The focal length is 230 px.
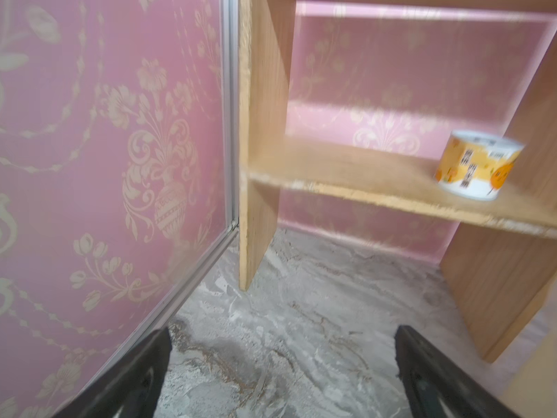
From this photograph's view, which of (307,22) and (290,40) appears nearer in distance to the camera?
(290,40)

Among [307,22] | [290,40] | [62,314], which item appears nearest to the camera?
[62,314]

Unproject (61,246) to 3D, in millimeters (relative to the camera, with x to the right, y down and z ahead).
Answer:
(-234, 38, 258)

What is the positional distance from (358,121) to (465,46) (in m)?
0.19

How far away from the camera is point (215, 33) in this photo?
16.77 inches

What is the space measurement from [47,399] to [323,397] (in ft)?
1.05

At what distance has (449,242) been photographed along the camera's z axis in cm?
47.9

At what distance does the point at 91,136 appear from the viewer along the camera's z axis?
0.26 meters

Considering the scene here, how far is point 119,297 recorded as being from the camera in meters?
0.35

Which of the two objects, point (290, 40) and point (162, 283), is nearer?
point (290, 40)

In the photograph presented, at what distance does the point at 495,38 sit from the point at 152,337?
55.4 centimetres

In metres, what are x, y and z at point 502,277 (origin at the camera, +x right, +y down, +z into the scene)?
(0.322, 0.092, 0.331)

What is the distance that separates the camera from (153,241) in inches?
15.23

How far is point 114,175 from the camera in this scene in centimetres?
29.6

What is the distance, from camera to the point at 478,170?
0.892ft

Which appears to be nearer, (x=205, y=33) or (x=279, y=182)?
(x=279, y=182)

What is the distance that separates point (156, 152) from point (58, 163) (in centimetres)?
12.7

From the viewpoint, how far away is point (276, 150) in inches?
15.00

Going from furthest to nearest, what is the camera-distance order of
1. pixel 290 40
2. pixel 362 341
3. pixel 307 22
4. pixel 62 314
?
pixel 307 22 > pixel 290 40 > pixel 362 341 > pixel 62 314

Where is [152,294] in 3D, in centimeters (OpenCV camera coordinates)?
(-21.8, 13.8, 41.2)

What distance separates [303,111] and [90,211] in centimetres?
39.7

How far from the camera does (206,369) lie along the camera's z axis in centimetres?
30.8

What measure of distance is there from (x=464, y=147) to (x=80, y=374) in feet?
1.81
